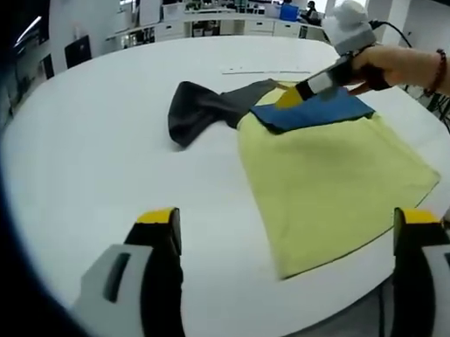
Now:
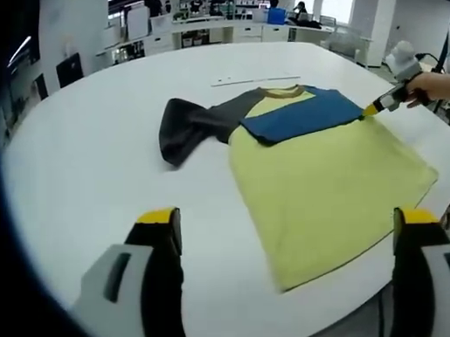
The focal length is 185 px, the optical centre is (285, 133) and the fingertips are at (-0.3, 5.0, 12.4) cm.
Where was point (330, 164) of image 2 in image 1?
[336, 157]
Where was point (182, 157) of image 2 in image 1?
[190, 138]
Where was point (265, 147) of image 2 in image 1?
[273, 135]
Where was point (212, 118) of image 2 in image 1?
[223, 103]
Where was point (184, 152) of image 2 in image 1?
[193, 134]
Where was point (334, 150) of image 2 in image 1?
[340, 144]
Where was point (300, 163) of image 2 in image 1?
[307, 153]
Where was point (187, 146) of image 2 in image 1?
[196, 127]
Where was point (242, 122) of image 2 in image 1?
[252, 109]
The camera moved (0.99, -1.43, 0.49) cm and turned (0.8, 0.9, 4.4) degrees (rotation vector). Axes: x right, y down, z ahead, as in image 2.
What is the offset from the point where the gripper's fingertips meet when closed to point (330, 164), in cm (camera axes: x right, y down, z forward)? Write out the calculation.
In image 1: (336, 157)
Lens distortion: small
Without the rotation = (336, 157) rotated by (-0.8, -0.9, -4.4) degrees = (335, 156)
Disparity in y = 156 - 164 = -8 px, too small to triangulate
Depth: about 30.2 cm
Right of the camera: about 7.6 cm
Down from the camera: about 5.2 cm
From the fingertips = (right, down, depth) - fingertips = (7.6, 5.2, 30.2) - (-0.3, 5.0, 12.4) = (7.9, 0.2, 17.8) cm
Between the fingers? no
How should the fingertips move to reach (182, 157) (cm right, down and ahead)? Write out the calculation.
In image 1: (190, 138)
Lens distortion: too large to triangulate
Depth: about 26.9 cm
Right of the camera: about -17.0 cm
Down from the camera: about 4.0 cm
From the fingertips = (right, down, depth) - fingertips = (-17.0, 4.0, 26.9) - (-0.3, 5.0, 12.4) = (-16.7, -1.0, 14.5) cm
Between the fingers? no
